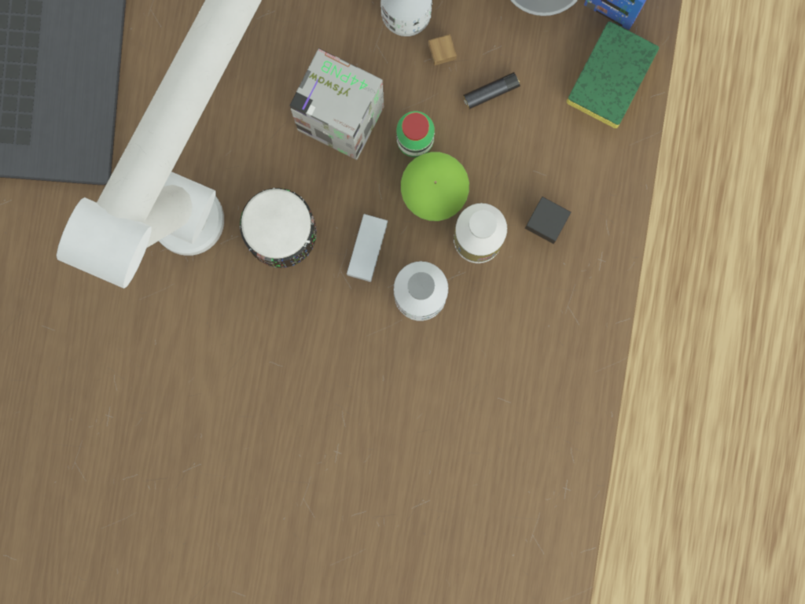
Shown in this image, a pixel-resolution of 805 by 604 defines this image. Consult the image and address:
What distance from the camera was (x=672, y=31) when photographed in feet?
9.043

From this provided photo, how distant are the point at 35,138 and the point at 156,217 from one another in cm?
42.8

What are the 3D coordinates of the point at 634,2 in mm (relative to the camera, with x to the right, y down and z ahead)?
(256, -329, 2610)

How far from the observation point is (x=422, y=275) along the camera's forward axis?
259.4 cm

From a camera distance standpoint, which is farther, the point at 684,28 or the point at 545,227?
the point at 684,28

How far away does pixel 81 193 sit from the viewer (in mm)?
2744

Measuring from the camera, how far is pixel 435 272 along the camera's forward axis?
2626 millimetres

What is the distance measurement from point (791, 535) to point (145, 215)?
67.68 inches

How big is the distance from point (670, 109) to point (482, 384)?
3.609ft

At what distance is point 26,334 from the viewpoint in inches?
107.63

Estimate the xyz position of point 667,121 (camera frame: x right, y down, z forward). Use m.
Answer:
(0.414, -0.282, 3.702)

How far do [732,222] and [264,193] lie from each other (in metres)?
1.252

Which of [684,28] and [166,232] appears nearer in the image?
[166,232]

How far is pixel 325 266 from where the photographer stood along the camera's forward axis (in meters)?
2.739

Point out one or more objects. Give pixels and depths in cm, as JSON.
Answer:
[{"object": "block", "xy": [442, 49], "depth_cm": 272.9}, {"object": "battery", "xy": [491, 90], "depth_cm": 273.4}]

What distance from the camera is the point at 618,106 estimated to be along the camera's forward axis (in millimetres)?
2717

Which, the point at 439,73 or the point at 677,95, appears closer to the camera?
the point at 439,73

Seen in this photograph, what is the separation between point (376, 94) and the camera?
8.459 ft
